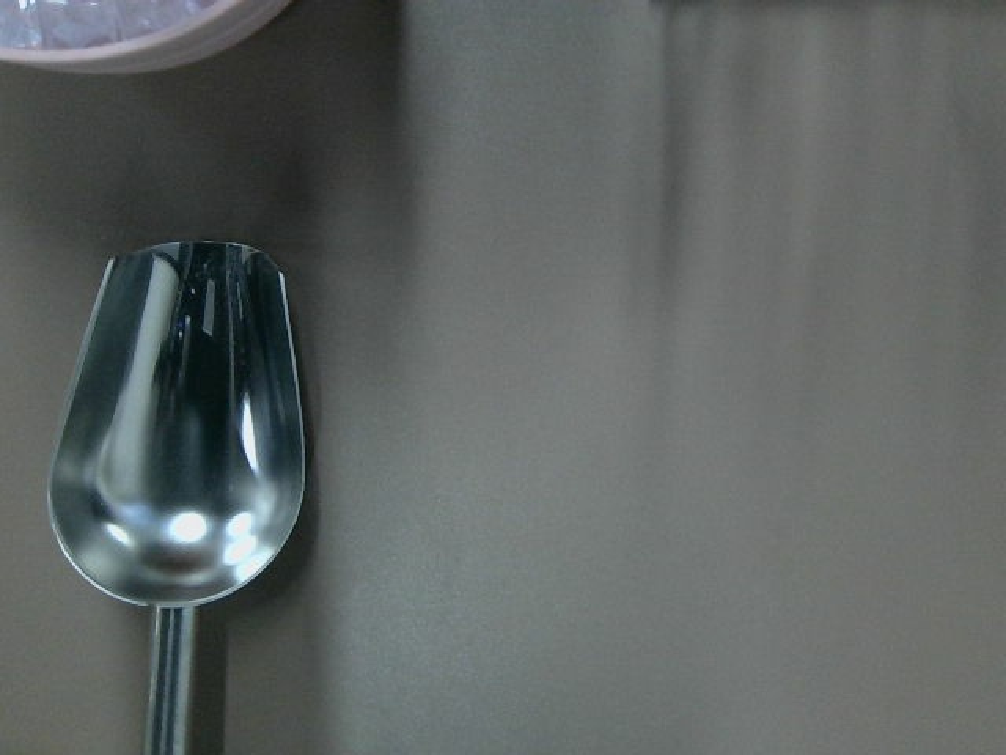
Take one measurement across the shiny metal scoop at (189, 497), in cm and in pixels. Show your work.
Actual size ≈ 9.3 cm
Edge pixels: (52, 465), (293, 522)
Apparent size = sqrt((293 - 52)^2 + (522 - 465)^2) = 248 px
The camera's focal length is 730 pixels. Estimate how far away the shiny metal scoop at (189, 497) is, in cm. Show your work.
Depth = focal length * actual size / apparent size = 730 * 9.3 / 248 = 27.4 cm
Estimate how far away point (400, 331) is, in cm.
32.3
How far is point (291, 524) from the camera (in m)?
0.301
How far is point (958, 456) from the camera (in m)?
0.350
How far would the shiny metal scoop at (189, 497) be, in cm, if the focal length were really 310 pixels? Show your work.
Depth = focal length * actual size / apparent size = 310 * 9.3 / 248 = 11.6 cm
